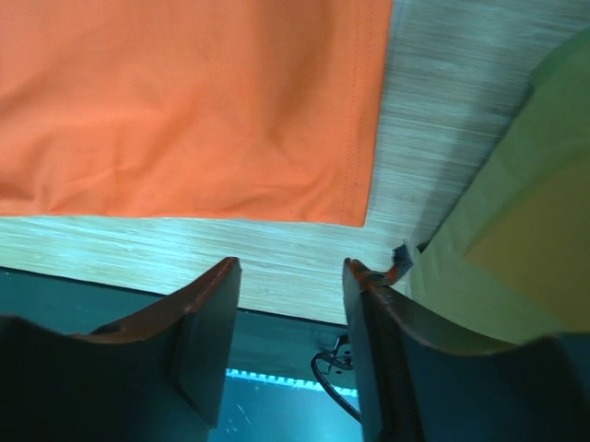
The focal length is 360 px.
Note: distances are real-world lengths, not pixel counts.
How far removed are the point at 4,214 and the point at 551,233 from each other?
1.162 feet

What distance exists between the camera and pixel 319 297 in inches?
12.70

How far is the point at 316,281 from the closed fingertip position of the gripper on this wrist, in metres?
0.164

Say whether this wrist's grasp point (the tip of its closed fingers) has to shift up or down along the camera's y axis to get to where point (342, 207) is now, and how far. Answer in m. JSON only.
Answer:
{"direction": "up", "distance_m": 0.027}

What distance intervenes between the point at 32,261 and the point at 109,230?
0.332 feet

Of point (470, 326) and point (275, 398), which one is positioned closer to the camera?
point (470, 326)

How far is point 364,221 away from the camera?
0.255m

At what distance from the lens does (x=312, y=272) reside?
0.991 feet

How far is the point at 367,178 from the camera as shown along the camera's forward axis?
0.236 meters

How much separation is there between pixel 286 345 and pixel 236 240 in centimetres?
14.5

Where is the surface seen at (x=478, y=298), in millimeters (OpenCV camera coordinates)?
(88, 38, 173)

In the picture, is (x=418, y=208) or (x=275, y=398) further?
(x=275, y=398)

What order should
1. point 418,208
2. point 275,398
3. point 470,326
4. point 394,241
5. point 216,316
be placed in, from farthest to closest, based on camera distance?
point 275,398, point 394,241, point 418,208, point 470,326, point 216,316

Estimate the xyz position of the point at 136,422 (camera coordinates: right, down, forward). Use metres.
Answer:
(-0.029, 0.036, 0.064)

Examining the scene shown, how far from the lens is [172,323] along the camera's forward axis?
0.256 feet

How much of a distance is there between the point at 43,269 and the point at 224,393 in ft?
0.829

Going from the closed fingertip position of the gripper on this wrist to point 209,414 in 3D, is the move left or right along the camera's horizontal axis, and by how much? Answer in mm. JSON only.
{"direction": "left", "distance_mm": 23}

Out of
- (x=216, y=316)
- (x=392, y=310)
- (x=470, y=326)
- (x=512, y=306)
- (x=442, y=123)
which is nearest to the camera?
(x=392, y=310)

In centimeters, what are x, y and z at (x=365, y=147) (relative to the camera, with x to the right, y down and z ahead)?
(4.3, -4.5, 22.4)

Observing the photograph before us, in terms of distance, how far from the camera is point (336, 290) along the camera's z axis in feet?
1.030

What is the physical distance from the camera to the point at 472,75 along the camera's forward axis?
19.3 cm

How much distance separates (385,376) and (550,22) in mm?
191

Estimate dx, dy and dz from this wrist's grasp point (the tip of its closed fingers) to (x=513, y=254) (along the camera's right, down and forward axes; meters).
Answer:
(0.097, -0.003, 0.007)

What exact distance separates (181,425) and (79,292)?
1.067 ft

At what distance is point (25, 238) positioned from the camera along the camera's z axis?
310 mm

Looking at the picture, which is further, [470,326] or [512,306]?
[470,326]

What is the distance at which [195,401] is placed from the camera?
0.090 metres
